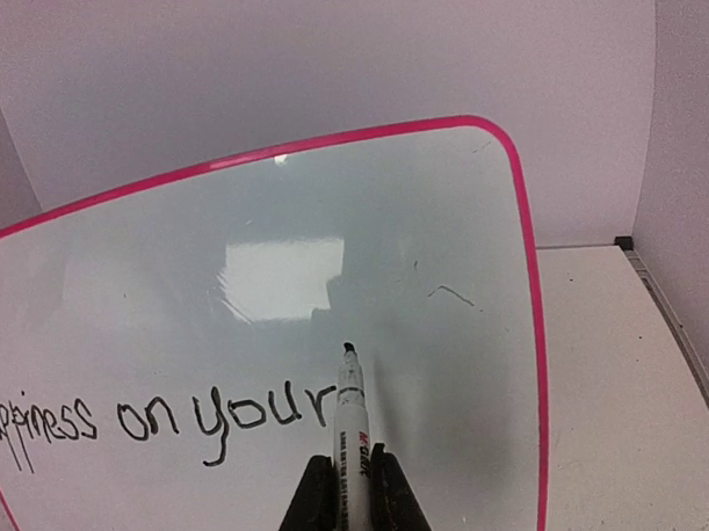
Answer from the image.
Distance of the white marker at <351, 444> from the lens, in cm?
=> 9.4
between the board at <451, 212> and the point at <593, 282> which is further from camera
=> point at <593, 282>
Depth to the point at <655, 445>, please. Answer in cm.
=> 26.8
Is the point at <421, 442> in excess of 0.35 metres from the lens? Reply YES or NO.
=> NO
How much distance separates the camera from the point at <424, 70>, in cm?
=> 45.4
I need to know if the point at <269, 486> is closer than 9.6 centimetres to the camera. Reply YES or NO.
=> NO
